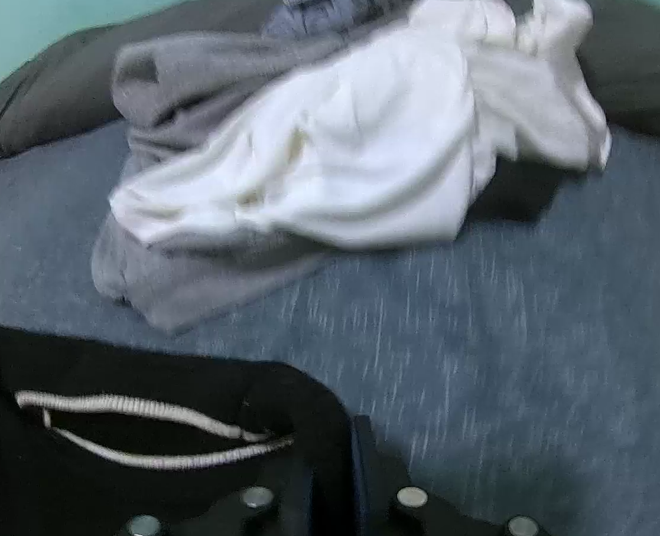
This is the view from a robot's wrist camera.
Do you think the surface at (136, 388) or the surface at (44, 277) is closer to the camera?
The surface at (136, 388).
If you stretched a string from the surface at (44, 277) straight to the surface at (311, 285), how long would it be? I need it in inches.
Approximately 9.2 in.
Need depth of the surface at (379, 54) from the camera. I need it in inches.
Approximately 10.6 in.
The surface at (459, 525) and the surface at (543, 491): how much farther off is the second one? I need it in inches.
Approximately 2.1 in.
